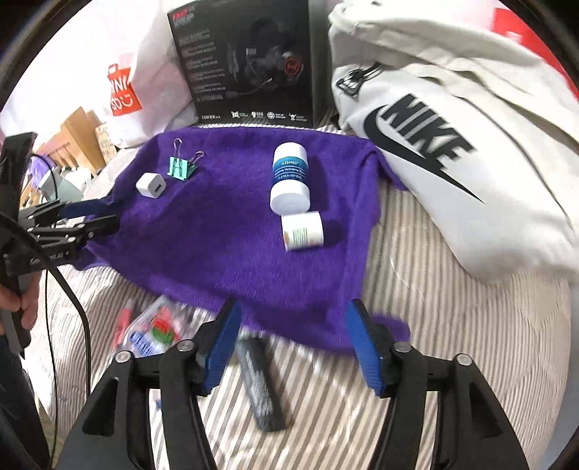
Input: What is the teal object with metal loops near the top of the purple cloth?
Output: A binder clip
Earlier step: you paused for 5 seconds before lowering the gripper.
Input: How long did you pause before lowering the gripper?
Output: 5 seconds
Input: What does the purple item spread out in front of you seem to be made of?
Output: Soft fabric
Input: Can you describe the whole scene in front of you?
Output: A purple cloth is spread on a striped, beige surface, with a binder clip, a small white cube-like item, a white bottle and a small white cylinder on it. Behind it are a black box and white bags, while a slim dark item and a clear packet lie nearer to you. A gripper's jaws show at the bottom, and another device held by a hand is at the left.
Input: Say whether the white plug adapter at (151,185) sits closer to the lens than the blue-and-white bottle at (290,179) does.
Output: Nope
